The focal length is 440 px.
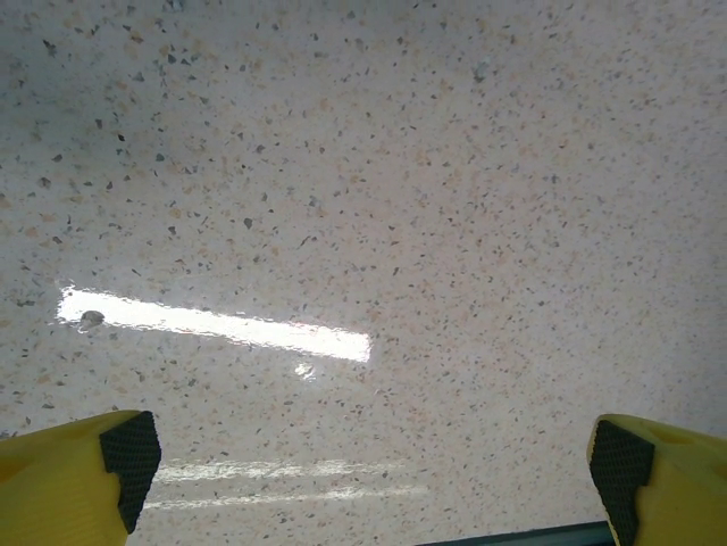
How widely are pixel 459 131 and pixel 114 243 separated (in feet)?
0.478

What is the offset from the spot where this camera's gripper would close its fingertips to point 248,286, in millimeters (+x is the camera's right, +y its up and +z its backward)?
(-49, 29, -90)

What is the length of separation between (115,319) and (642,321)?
32.3 centimetres

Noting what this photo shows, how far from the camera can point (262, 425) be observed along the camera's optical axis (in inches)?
8.41

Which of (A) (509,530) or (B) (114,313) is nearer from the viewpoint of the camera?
(B) (114,313)

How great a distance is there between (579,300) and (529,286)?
0.153ft

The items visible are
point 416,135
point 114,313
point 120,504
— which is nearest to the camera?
point 120,504

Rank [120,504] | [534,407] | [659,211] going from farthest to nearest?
[534,407], [659,211], [120,504]

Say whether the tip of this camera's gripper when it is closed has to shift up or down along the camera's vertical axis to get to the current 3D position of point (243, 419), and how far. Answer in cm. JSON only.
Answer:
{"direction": "down", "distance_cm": 3.5}

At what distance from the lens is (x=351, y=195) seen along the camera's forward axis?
0.185 meters

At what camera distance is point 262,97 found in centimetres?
15.8

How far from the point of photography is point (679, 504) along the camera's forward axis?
0.067 meters

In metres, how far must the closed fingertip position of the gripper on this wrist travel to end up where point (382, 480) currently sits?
0.193

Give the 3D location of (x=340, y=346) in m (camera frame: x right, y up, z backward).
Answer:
(-0.011, -0.036, -0.213)

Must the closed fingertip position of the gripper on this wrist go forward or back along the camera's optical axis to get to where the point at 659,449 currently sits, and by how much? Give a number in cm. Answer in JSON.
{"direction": "back", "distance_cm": 2.1}

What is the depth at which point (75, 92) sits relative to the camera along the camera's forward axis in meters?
0.136

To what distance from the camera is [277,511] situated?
24.0 cm

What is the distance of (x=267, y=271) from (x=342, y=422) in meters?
0.098

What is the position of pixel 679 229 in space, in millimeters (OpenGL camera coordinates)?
(206, 28, -284)

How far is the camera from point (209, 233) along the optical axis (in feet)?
0.552

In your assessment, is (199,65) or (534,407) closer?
(199,65)

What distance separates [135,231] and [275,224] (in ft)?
0.166

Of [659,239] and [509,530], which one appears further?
[509,530]

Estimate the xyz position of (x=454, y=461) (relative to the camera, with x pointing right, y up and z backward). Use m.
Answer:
(0.059, -0.122, -0.285)

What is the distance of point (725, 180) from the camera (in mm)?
284

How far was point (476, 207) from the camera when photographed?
21.3cm

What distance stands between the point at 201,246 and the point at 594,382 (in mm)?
284
